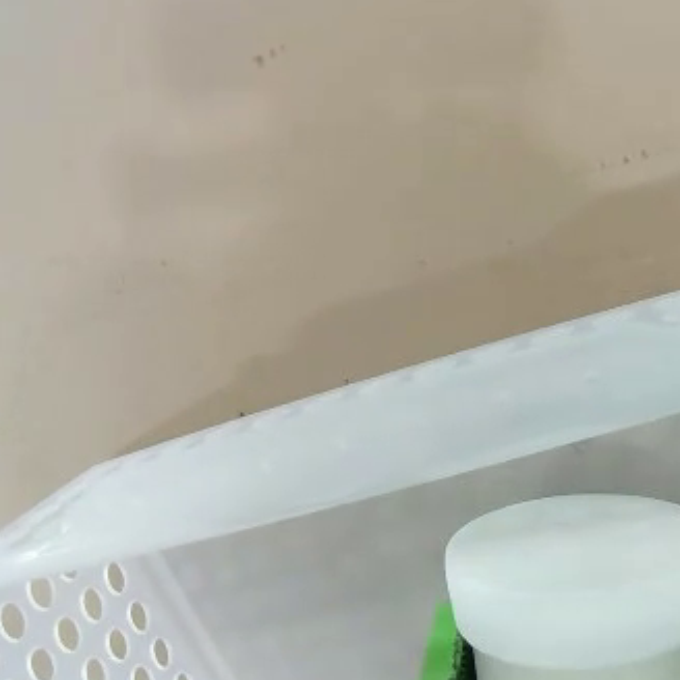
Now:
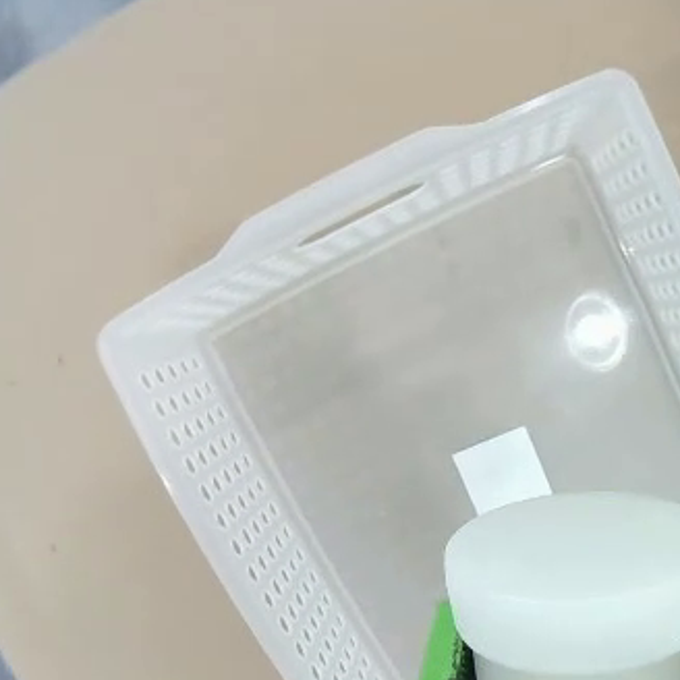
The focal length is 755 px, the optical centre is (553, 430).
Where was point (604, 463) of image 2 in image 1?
out of view
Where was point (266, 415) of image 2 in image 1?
[219, 613]
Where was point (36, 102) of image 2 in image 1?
out of view
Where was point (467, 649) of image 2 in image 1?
on the gripper
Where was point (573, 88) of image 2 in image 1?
out of view
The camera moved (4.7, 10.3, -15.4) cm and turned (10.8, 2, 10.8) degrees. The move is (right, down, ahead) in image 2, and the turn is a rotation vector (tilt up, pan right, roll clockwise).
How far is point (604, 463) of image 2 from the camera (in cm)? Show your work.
Same point in image 1: out of view, so can't triangulate
Depth ~ 33.9 cm
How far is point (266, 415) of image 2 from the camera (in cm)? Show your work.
Same point in image 1: (219, 613)
Lens distortion: too large to triangulate
Depth ~ 31.8 cm
